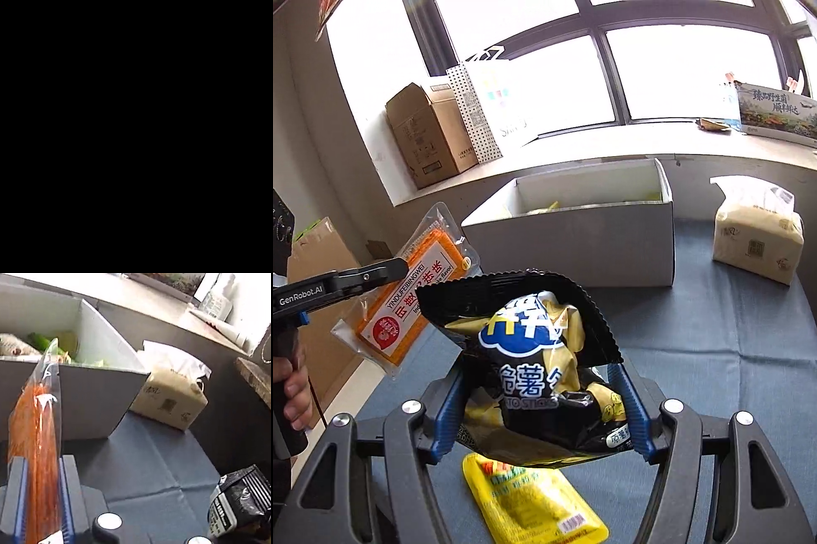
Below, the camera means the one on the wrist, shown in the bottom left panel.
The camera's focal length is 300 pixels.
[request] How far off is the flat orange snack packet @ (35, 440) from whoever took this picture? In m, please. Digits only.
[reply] 0.119
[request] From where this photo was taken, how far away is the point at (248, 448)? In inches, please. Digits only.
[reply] 51.8
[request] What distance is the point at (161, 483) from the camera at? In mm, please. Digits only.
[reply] 423
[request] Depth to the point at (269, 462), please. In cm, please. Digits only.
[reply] 137.0
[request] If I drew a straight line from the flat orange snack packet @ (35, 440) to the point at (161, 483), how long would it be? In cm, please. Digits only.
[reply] 32.9
